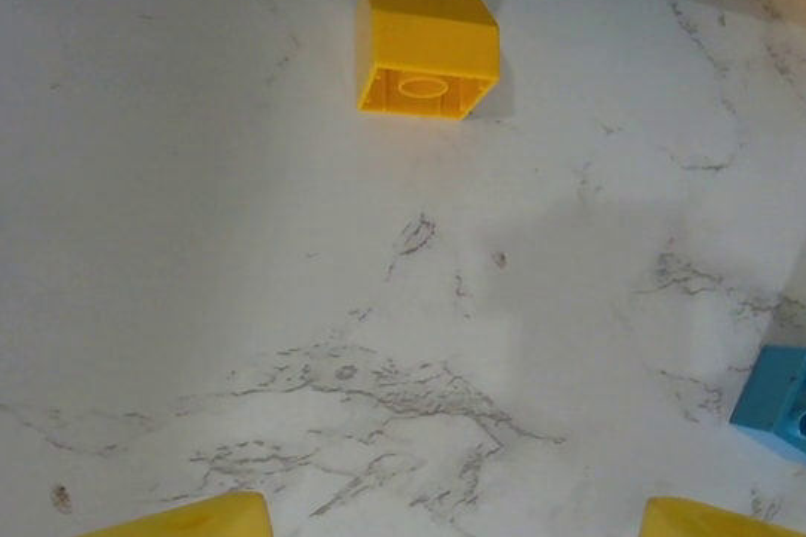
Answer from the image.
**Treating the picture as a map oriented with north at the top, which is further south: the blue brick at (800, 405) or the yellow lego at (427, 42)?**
The blue brick

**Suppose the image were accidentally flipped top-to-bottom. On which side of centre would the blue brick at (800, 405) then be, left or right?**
Right

